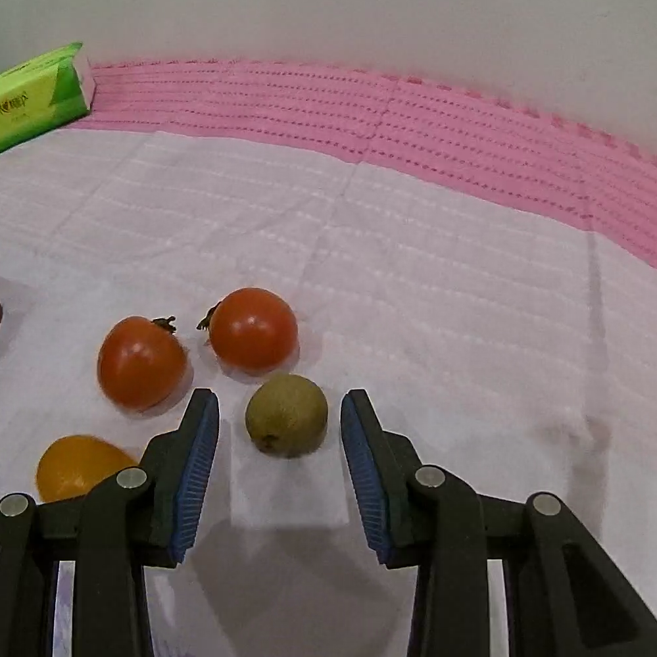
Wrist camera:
Question: If both were the same real size, which would look bigger in the photo: the green tissue pack or the orange located at x=79, y=468?
a) the green tissue pack b) the orange
Answer: b) the orange

Question: Suppose a lens blur is added that grows stronger with distance from the camera. Which of the green tissue pack or the orange located at x=79, y=468 would be less blurred?
a) the green tissue pack b) the orange
Answer: b) the orange

